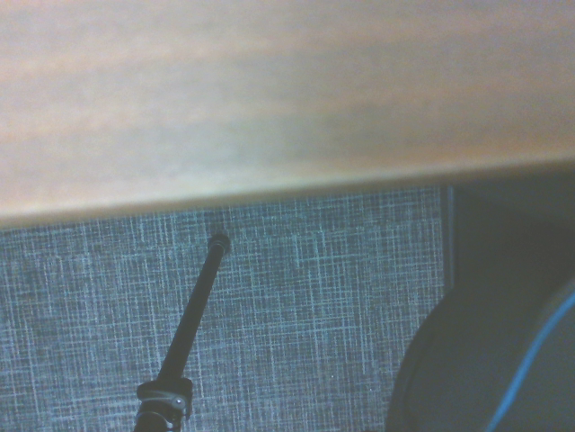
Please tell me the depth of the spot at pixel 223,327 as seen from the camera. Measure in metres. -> Roughly 0.830 m
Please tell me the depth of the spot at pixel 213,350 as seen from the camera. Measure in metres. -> Roughly 0.836 m
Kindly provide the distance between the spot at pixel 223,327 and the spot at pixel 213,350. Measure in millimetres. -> Roughly 40 mm
